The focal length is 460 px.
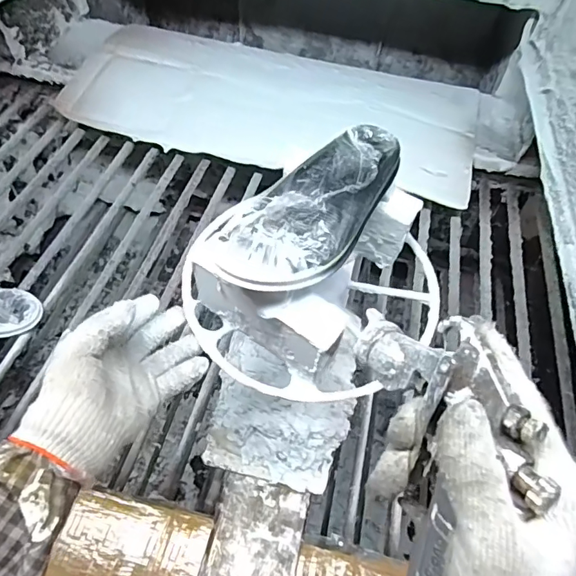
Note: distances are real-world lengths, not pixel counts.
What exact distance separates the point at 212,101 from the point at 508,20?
1.028 metres

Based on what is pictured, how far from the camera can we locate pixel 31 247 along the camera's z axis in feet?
4.222

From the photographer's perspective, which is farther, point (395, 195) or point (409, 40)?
point (409, 40)

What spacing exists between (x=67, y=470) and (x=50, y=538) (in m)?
0.045

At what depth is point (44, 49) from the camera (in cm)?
128.2

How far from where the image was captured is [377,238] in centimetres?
50.9

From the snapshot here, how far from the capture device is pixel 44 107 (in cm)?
125.8

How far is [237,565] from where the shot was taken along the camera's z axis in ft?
1.805

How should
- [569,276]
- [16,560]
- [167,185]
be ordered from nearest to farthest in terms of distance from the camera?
[16,560] < [569,276] < [167,185]

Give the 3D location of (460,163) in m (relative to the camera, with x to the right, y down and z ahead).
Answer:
(0.391, -0.282, 1.053)

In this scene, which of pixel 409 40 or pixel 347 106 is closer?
pixel 347 106

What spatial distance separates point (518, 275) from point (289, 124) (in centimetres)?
62.9

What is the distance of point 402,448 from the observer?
26.1cm

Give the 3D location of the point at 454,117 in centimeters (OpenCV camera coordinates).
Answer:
(41.4, -42.4, 115.3)

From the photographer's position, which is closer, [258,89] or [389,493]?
[389,493]

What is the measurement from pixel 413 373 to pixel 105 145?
1128mm

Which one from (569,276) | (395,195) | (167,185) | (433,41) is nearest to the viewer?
(395,195)

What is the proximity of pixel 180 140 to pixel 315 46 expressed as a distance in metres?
0.916

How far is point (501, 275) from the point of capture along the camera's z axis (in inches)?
40.69

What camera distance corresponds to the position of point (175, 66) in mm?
1243

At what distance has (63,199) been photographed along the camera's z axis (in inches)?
53.69

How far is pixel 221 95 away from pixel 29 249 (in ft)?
2.220

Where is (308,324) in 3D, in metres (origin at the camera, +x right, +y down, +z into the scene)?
(0.018, 0.031, 0.393)
